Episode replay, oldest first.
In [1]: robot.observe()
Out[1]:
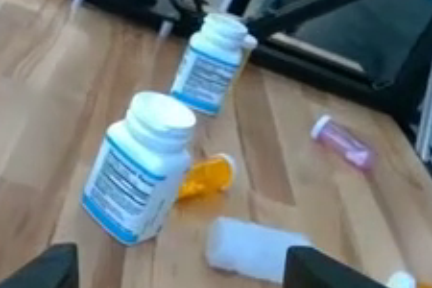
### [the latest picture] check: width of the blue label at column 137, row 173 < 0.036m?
No.

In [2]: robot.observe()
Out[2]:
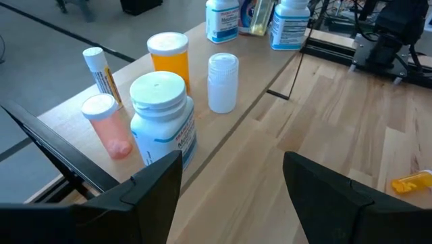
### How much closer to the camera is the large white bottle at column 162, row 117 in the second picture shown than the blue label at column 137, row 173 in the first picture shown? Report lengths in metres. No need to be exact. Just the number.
0.21

